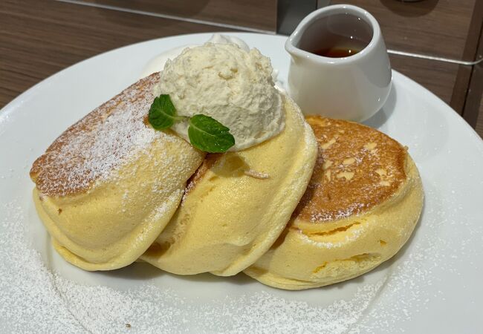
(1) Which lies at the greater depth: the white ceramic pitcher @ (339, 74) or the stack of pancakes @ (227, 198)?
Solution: white ceramic pitcher
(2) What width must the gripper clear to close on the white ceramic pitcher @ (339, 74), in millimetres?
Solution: 57
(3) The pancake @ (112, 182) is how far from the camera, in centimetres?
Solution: 34.1
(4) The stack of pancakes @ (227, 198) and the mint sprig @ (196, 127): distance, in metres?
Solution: 0.035
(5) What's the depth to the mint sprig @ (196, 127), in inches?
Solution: 13.1
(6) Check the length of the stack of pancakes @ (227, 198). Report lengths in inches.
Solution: 6.9
